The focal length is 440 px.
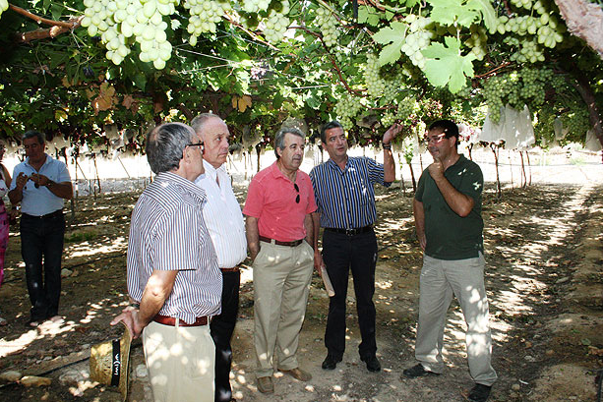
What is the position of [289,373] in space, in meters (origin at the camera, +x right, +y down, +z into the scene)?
(-0.10, 1.46, 3.72)

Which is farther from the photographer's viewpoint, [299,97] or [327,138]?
[299,97]

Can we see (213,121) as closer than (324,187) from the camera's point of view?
Yes

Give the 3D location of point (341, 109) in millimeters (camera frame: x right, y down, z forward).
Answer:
(428, -971, 4645)

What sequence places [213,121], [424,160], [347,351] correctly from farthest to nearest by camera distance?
[424,160] → [347,351] → [213,121]

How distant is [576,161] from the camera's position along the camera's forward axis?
29.6 metres

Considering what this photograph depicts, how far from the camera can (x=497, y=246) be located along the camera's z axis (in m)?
9.19

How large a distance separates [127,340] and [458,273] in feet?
7.83

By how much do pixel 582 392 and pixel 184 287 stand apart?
313cm

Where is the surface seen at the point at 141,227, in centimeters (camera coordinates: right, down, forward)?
(-73, 12, 200)

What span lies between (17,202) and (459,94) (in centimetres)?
451

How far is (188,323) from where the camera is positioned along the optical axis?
2010mm

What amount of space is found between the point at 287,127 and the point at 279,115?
3.89m

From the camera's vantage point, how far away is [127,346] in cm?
187

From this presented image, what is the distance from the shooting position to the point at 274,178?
3.41m

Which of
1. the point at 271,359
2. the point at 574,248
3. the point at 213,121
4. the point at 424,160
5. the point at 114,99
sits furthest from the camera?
the point at 424,160

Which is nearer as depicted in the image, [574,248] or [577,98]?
[577,98]

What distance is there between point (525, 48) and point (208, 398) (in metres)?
2.76

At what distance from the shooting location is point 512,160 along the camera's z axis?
32813 millimetres

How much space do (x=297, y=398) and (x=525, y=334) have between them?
9.03 ft

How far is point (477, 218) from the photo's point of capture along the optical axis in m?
3.32

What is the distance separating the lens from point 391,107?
472 centimetres

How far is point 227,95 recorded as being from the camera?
5.60 meters
